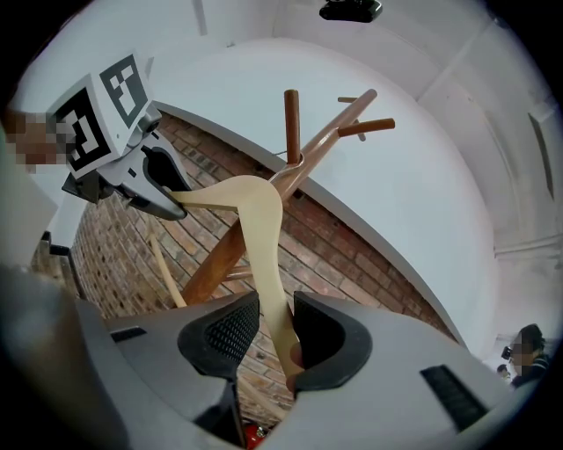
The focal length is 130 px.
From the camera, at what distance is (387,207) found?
1.144 feet

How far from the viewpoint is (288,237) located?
46.0 cm

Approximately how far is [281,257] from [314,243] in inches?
5.09

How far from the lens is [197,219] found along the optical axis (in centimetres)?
45.6

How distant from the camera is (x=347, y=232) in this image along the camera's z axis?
47.5cm

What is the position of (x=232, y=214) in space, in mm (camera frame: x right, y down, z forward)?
(-177, -35, 467)

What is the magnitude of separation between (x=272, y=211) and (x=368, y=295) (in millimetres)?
553

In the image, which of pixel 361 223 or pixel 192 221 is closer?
pixel 361 223

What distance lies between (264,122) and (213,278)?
0.472 m

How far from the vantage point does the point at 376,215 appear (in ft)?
1.123

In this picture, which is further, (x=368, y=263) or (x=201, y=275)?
(x=368, y=263)

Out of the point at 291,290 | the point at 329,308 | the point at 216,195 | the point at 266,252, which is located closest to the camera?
the point at 329,308

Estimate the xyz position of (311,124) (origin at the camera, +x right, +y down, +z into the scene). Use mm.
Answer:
(105, -342, 388)

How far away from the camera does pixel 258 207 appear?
12.4cm

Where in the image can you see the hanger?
(260,219)

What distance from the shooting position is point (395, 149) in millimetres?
395

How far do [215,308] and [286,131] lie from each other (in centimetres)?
18.3

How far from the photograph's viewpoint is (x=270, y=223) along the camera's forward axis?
0.119m
